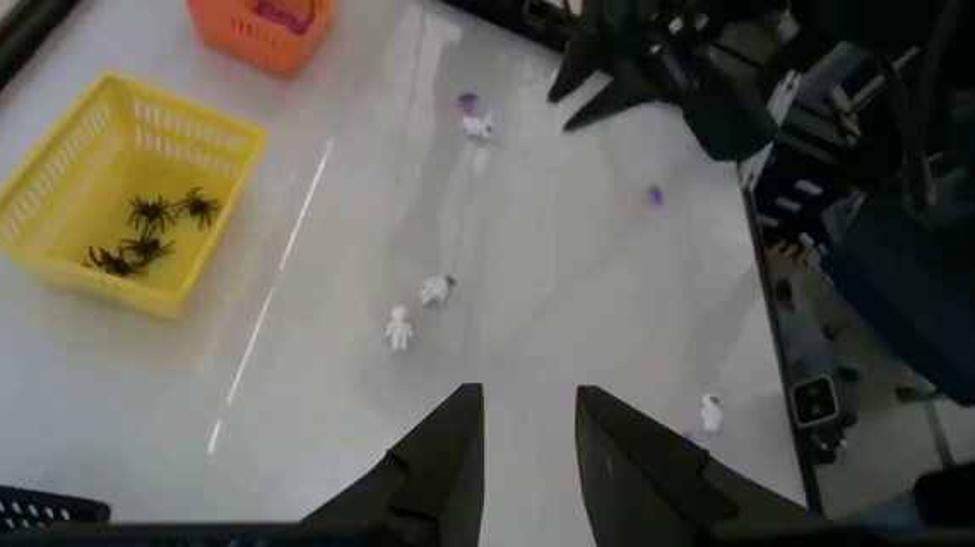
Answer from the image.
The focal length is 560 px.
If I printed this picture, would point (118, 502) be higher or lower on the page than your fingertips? Lower
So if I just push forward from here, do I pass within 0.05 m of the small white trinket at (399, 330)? No
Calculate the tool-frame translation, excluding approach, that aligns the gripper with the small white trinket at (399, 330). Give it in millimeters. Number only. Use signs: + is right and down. [-74, 101]
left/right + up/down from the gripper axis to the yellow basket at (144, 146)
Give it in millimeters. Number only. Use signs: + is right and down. [-263, -33]
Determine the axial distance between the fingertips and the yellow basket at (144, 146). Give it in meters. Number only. 0.329
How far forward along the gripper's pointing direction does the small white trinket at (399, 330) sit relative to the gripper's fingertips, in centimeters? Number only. 29.3
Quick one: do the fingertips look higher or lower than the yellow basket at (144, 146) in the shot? Lower
